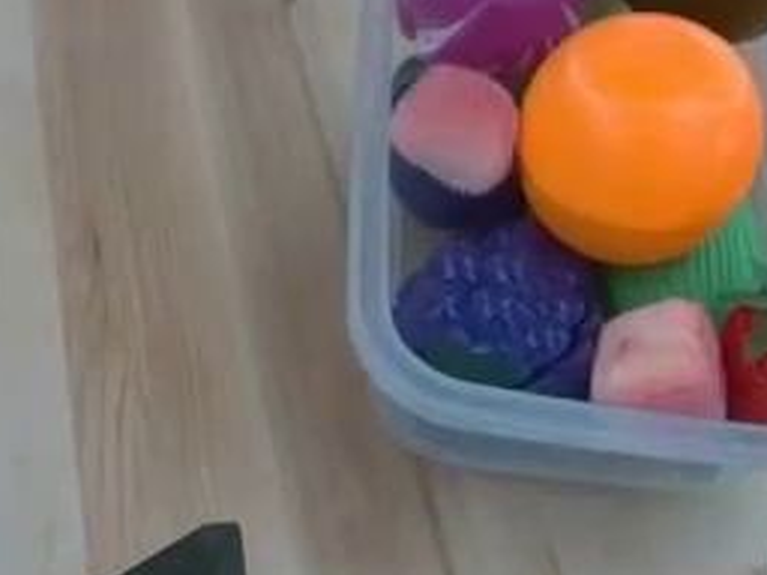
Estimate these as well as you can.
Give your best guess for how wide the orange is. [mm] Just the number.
49
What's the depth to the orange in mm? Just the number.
196
